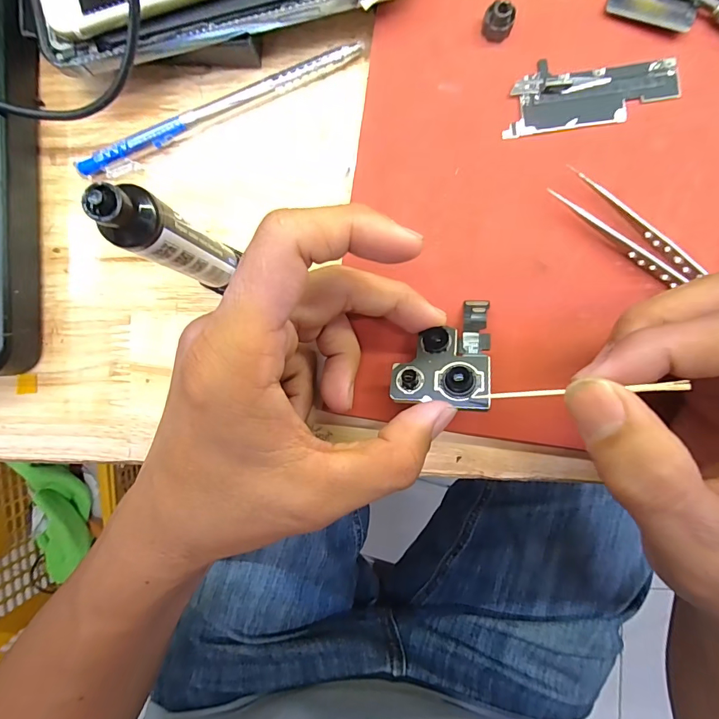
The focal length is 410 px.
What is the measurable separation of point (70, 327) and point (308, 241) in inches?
5.91

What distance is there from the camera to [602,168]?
0.569 ft

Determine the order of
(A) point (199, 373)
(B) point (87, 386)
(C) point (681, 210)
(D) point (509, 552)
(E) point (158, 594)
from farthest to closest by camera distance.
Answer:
(D) point (509, 552)
(B) point (87, 386)
(C) point (681, 210)
(E) point (158, 594)
(A) point (199, 373)

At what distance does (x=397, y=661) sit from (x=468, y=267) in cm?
31.1

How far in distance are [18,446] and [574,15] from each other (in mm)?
321

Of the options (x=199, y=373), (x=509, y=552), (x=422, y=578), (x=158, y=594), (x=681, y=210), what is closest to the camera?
(x=199, y=373)

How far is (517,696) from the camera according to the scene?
0.33 m

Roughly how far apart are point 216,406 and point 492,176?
0.15m

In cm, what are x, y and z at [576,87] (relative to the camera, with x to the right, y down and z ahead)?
(9.3, -11.7, 17.4)

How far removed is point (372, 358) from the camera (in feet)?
0.61

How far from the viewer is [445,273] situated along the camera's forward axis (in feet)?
0.60

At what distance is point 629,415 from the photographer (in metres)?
0.12

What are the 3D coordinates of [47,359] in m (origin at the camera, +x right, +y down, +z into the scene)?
(-0.151, 0.000, 0.196)

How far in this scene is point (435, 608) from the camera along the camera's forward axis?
37.7 cm

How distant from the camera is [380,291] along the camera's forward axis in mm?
156

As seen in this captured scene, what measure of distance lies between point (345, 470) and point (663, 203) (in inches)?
6.93

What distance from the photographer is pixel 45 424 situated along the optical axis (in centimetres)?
19.8

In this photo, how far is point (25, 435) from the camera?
0.20 meters

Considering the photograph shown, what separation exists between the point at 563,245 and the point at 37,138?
0.25 metres

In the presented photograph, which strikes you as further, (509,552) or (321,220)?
(509,552)

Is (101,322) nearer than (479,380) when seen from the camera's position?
No

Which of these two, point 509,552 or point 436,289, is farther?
point 509,552

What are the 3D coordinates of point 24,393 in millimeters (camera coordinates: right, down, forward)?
(-164, 16, 198)
